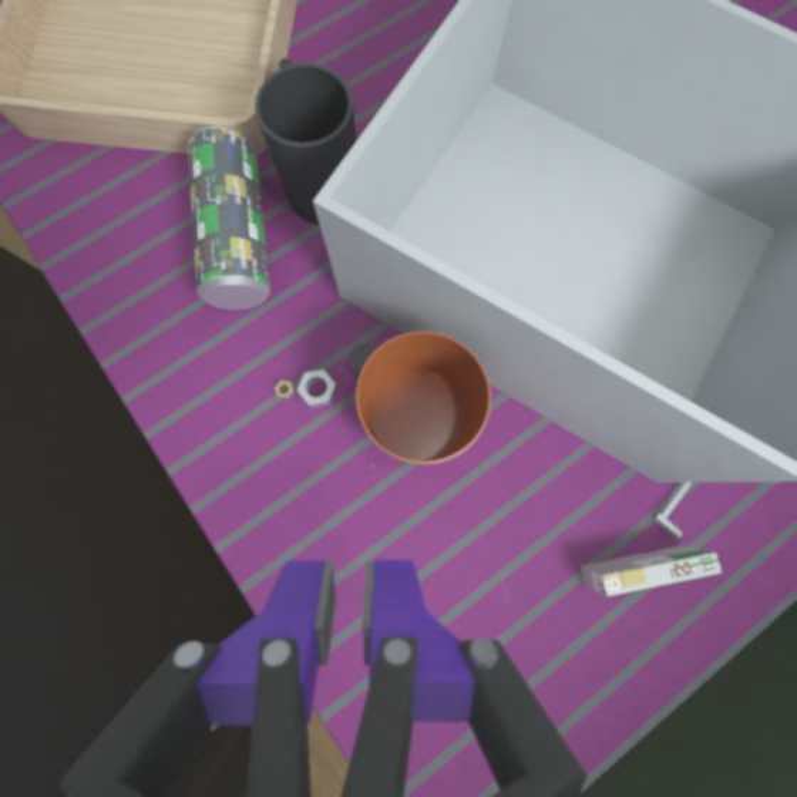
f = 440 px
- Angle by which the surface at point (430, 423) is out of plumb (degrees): 90 degrees
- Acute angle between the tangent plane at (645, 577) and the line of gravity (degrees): 90 degrees
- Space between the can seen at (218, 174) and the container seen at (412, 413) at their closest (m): 0.111 m
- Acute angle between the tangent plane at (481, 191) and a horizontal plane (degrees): 0 degrees
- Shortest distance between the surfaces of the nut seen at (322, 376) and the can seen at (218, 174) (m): 0.068 m
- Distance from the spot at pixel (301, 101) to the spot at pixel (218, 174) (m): 0.083 m
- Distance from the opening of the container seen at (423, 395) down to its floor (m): 0.076 m
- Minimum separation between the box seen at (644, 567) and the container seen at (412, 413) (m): 0.127 m
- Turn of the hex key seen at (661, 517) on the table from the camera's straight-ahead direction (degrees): 39 degrees
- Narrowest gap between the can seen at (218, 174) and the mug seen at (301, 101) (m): 0.018 m
